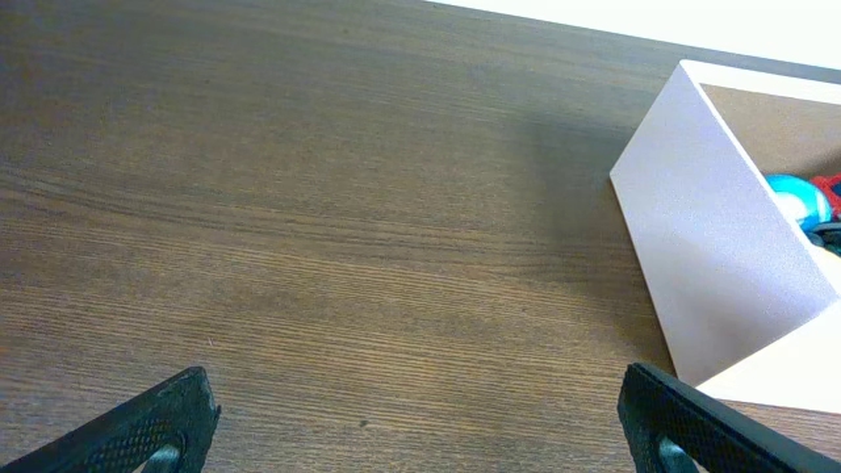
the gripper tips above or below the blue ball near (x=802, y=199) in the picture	below
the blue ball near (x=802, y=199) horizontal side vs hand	right
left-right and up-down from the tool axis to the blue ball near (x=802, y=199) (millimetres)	right by 247, then down by 26
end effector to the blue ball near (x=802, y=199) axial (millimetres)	187
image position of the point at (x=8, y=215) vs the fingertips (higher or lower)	higher
